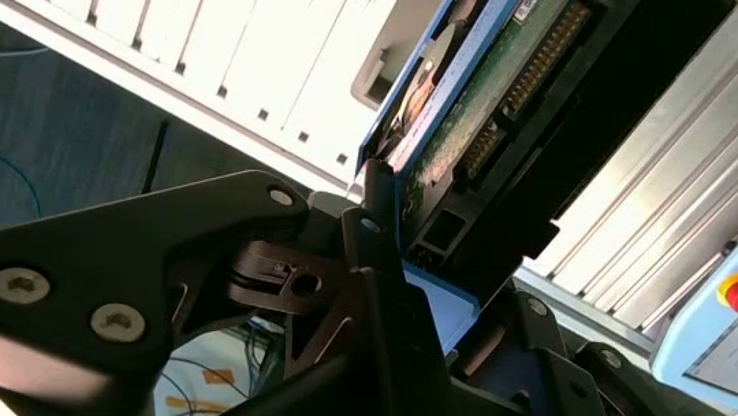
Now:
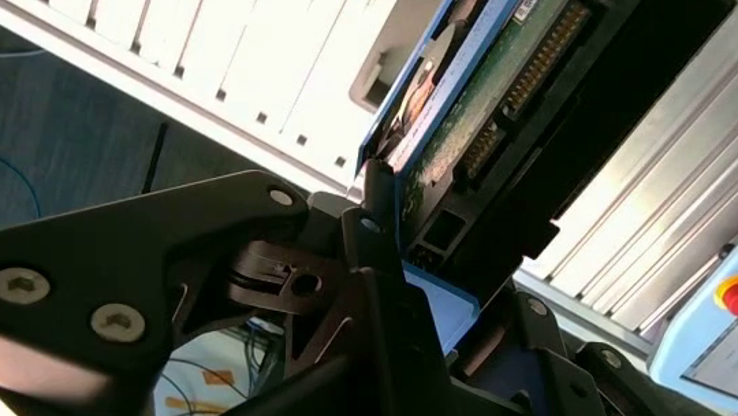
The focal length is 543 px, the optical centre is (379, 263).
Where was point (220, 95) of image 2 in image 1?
[221, 92]
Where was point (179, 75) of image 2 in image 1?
[180, 72]
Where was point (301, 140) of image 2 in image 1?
[302, 137]
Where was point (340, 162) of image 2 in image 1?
[342, 159]
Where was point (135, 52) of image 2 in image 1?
[136, 49]
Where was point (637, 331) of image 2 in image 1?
[639, 329]
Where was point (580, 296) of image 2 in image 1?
[582, 294]
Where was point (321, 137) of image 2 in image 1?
[323, 134]
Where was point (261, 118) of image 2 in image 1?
[263, 115]
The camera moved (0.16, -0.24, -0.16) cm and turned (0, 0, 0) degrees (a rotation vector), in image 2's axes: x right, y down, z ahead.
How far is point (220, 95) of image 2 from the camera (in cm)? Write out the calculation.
In image 1: (221, 92)
Lens distortion: small
With the camera's turn undone = (221, 92) rotated by (0, 0, 0) degrees = (221, 92)
Parallax in y = 92 - 95 = -3 px, too small to triangulate
Estimated depth ≈ 47.8 cm
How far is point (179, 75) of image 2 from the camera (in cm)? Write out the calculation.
In image 1: (180, 72)
Lens distortion: small
With the camera's turn undone = (180, 72) rotated by (0, 0, 0) degrees = (180, 72)
Parallax in y = 72 - 75 = -3 px, too small to triangulate
Estimated depth ≈ 47.0 cm
